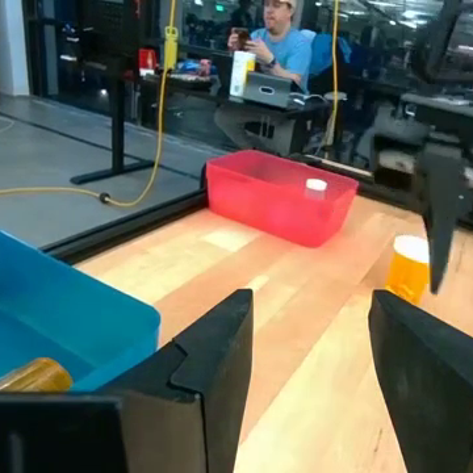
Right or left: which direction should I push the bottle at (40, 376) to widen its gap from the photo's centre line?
Left.

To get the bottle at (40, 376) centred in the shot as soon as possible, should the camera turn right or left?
Left.

